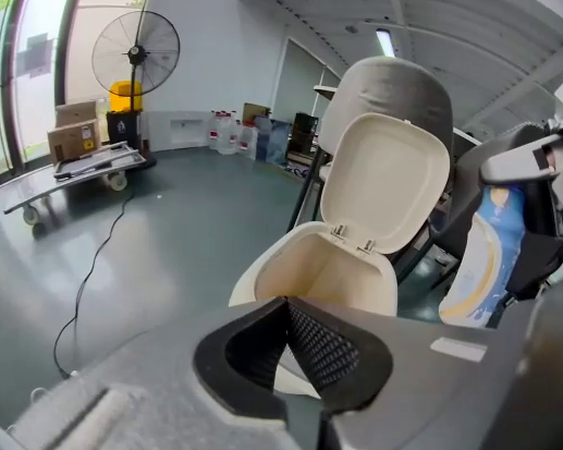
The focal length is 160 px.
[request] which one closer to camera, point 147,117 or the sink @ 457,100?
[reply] not found
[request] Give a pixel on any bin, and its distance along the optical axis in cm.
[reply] 319,268, 40.5 cm
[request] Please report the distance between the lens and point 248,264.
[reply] 72.8 cm
